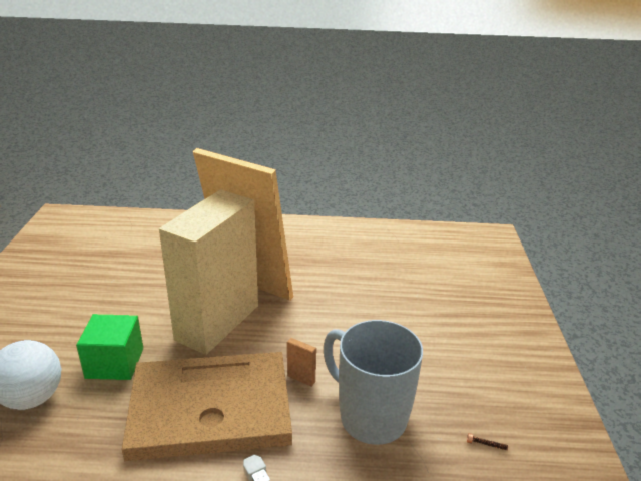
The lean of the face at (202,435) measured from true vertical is 90 degrees.
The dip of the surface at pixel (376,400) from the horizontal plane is 89 degrees.
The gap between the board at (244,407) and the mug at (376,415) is 4 cm.
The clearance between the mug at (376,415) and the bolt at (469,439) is 6 cm.
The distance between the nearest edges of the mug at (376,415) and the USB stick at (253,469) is 9 cm.
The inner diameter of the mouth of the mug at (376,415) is 7 cm.
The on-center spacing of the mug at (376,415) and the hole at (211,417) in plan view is 16 cm.
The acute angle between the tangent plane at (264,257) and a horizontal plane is 79 degrees.
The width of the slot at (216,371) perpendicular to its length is 2 cm.
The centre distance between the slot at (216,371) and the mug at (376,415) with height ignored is 17 cm.
